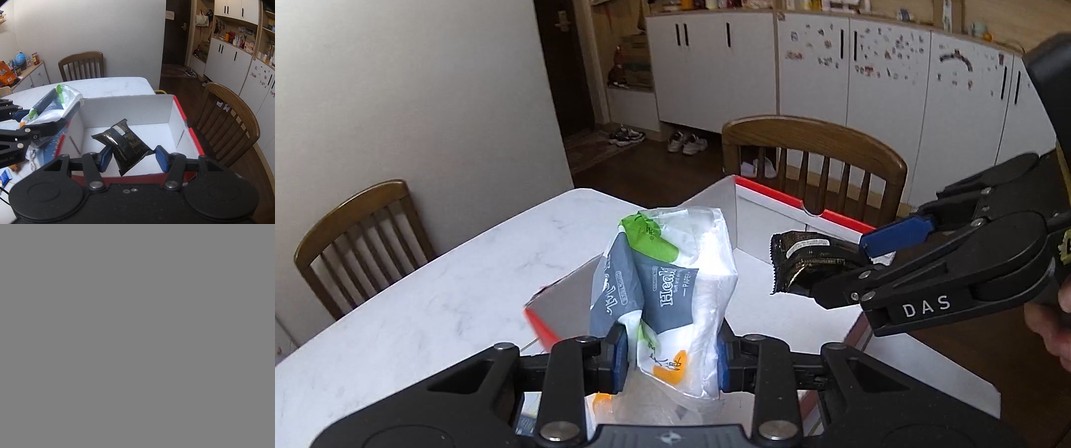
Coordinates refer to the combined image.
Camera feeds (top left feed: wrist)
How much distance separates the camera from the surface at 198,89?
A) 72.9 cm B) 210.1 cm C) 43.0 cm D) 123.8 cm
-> B
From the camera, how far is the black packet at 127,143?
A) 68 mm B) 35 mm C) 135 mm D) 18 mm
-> C
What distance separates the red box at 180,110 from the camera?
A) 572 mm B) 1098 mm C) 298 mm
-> C
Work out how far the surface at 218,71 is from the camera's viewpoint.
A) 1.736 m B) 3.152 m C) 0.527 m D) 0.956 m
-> A
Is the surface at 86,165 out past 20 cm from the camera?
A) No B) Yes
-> A
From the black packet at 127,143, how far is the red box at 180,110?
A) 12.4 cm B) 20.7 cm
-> B
